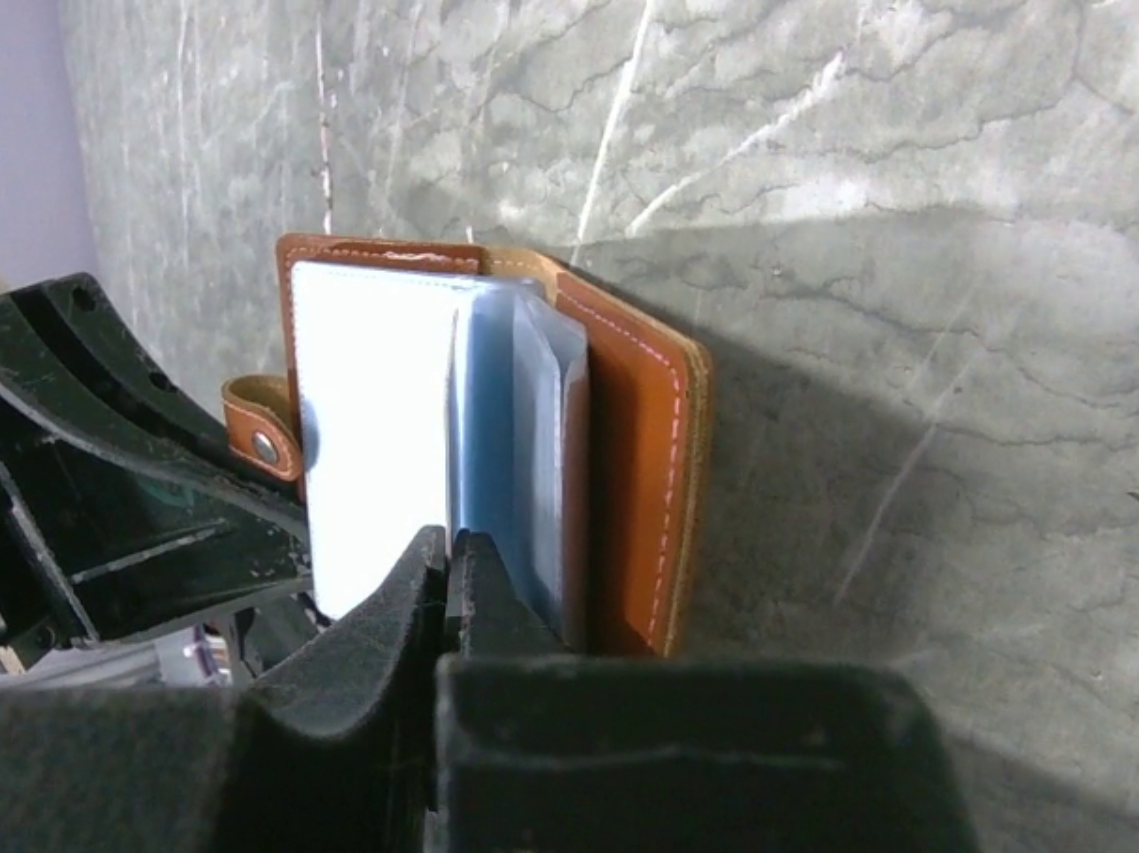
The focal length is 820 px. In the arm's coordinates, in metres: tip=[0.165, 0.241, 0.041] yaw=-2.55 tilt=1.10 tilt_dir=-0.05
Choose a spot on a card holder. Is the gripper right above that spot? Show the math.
Card holder: at (649, 436)
Where the gripper would land: (606, 511)
Error right in the picture ≈ 0.029 m
Error up in the picture ≈ 0.026 m
Picture right, in the arm's axes = (cos(yaw), sin(yaw)) = (cos(-2.55), sin(-2.55)) = (-0.830, -0.558)
Picture up, in the arm's axes = (-sin(yaw), cos(yaw)) = (0.558, -0.830)
Move = error right * picture right + error up * picture up = 0.029 * (-0.830, -0.558) + 0.026 * (0.558, -0.830) = (-0.010, -0.038) m
Goal = tip + move = (0.165, 0.241) + (-0.010, -0.038) = (0.155, 0.203) m
Distance to move = sqrt((-0.010)^2 + (-0.038)^2) = 0.039 m
Lined up (within 0.02 m)? 0.039 >= 0.02, so no
